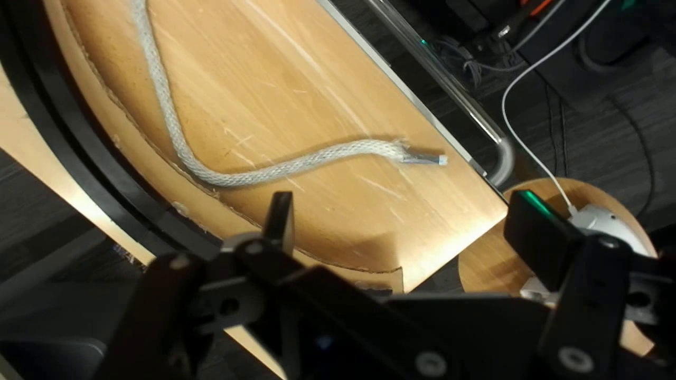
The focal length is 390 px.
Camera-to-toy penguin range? I'd need a view that shows the toy penguin, and this one doesn't.
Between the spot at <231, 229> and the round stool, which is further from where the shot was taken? The round stool
